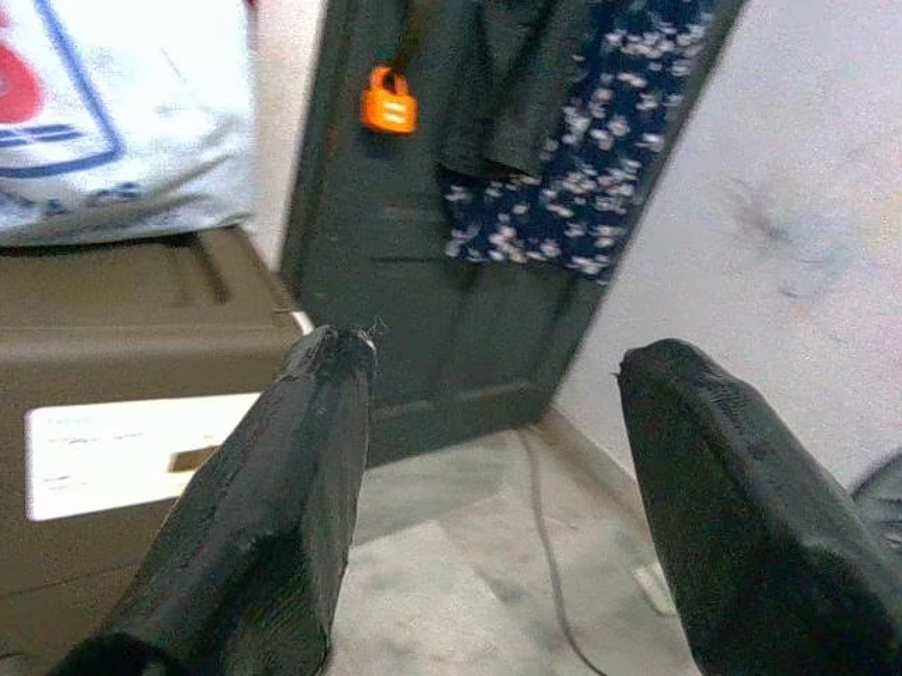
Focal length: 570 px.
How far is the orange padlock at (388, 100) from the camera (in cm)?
73.9
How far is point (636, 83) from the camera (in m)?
0.94
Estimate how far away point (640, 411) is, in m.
0.09
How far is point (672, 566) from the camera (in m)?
0.08
